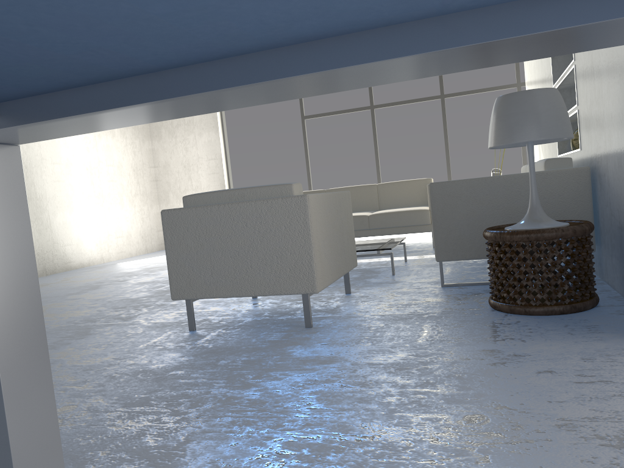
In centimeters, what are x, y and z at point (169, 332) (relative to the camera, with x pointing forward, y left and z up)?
(262, 69, -48)

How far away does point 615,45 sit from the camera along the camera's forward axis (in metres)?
0.63

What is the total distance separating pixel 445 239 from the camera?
2964 millimetres

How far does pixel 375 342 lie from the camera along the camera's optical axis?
2.08 meters

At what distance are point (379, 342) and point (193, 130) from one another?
267 inches

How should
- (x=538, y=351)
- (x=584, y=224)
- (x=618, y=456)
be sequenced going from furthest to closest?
(x=584, y=224) > (x=538, y=351) > (x=618, y=456)

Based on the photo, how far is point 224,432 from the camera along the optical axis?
4.56 ft

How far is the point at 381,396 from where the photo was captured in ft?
5.00

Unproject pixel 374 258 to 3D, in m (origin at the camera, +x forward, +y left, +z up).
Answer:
(4.70, -0.54, -0.21)

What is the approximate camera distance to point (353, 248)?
121 inches

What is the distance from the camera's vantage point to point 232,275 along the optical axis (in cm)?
249

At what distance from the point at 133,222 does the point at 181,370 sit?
20.8 feet

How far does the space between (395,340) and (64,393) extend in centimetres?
120

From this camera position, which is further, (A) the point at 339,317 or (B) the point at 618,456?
(A) the point at 339,317

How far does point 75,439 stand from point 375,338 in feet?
3.69

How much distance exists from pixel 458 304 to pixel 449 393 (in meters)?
1.13

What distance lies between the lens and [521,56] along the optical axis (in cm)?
64

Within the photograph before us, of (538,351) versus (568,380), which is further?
(538,351)

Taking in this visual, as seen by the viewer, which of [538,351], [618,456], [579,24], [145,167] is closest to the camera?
[579,24]

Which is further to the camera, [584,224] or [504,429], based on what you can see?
[584,224]

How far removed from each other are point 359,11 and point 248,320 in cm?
231

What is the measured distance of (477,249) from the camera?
2.92 metres

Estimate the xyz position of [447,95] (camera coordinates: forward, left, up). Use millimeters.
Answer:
(7229, -1814, 1854)
